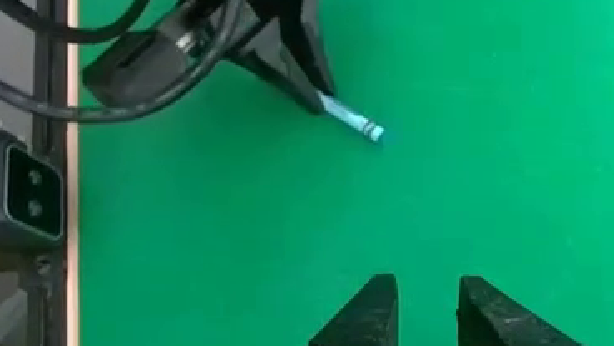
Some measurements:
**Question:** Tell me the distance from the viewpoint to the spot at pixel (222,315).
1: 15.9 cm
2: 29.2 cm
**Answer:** 2: 29.2 cm

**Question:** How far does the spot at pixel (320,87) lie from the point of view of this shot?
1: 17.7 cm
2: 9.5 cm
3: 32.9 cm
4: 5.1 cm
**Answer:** 3: 32.9 cm

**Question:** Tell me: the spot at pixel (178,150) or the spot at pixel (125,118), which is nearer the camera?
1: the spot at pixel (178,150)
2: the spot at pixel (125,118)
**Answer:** 2: the spot at pixel (125,118)

